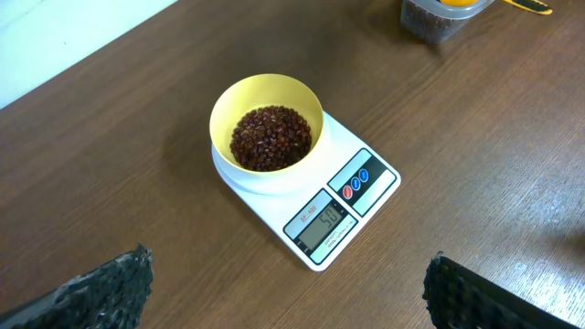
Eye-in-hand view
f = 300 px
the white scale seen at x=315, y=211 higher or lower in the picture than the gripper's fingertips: Higher.
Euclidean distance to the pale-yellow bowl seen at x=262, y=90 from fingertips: 280 mm.
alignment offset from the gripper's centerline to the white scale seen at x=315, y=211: Right: 26 mm; down: 121 mm.
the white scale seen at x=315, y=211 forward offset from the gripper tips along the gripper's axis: 206 mm.
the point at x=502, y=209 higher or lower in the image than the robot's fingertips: Higher.
